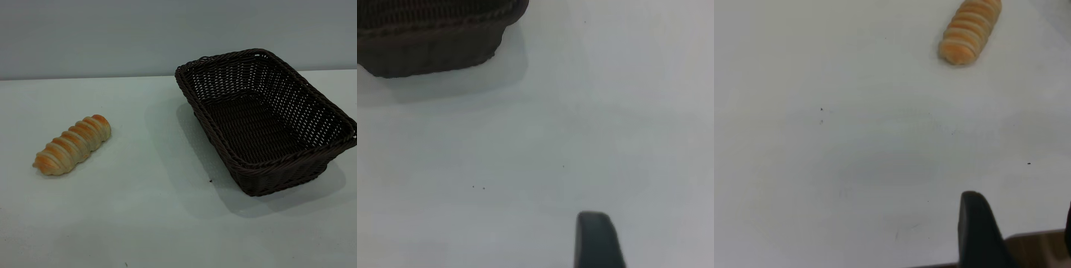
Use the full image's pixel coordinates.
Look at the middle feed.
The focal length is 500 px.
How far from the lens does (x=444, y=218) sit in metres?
0.443

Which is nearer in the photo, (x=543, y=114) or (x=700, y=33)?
(x=543, y=114)

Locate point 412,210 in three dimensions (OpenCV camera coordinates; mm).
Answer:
(-110, 69, 443)

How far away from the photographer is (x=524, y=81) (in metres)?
0.524

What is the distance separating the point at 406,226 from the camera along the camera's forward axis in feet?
1.429

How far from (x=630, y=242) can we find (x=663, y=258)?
30mm

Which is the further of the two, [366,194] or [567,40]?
[567,40]

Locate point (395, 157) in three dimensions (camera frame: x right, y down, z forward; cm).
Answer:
(-13.3, 2.3, 46.7)

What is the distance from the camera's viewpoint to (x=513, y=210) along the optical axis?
453mm

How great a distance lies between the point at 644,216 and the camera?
1.520 ft

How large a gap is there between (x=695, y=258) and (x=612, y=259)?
0.376 meters

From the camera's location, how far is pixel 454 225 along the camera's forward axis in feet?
1.444

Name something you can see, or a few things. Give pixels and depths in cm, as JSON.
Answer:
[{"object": "basket", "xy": [418, 1], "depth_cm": 55.8}]

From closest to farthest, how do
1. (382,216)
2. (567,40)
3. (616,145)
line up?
1. (382,216)
2. (616,145)
3. (567,40)

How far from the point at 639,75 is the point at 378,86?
0.902 ft

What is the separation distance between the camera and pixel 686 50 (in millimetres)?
564

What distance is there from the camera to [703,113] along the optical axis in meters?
0.525

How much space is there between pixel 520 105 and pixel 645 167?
0.137 meters
